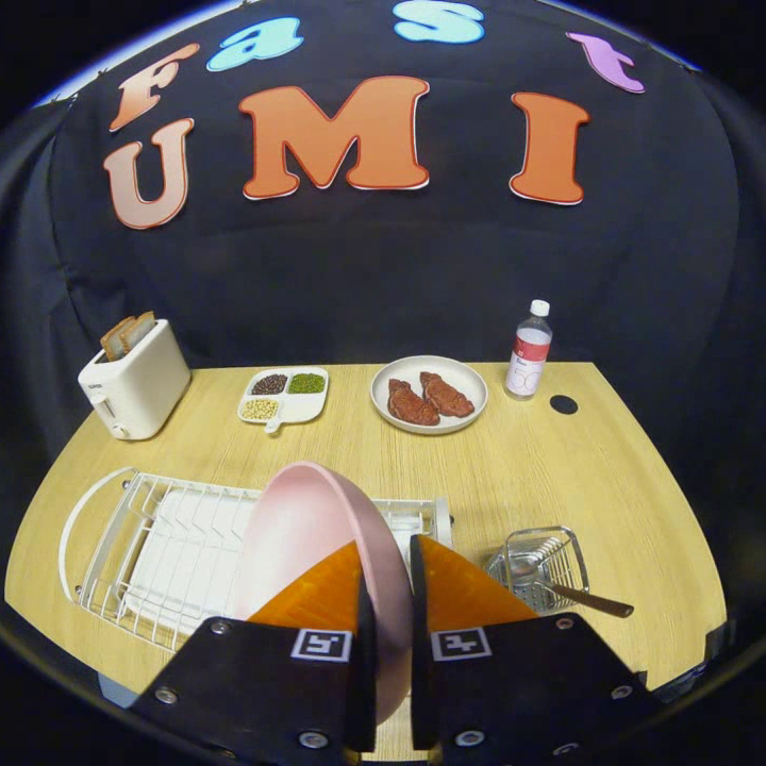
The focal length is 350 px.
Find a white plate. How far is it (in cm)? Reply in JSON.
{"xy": [431, 423], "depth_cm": 52.0}
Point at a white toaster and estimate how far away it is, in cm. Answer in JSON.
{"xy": [135, 388], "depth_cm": 45.5}
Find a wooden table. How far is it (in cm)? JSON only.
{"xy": [529, 480], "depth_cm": 43.6}
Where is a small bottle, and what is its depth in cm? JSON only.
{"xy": [529, 349], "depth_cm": 51.5}
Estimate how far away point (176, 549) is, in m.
0.341
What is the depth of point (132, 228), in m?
0.540
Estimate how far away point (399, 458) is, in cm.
48.5
